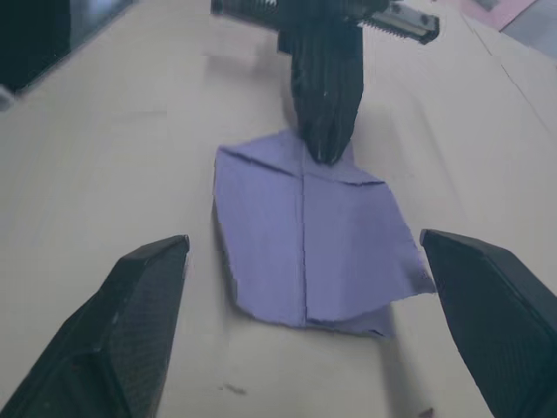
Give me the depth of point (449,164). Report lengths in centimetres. That's 23.3 cm.
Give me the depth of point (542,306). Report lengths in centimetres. About 6.1 cm from the camera.
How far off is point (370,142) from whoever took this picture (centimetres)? Depth: 20.6 cm.
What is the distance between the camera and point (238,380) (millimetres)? Around 98 mm.
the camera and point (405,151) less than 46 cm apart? yes
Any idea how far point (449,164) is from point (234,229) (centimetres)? Estimated: 17.7 cm.
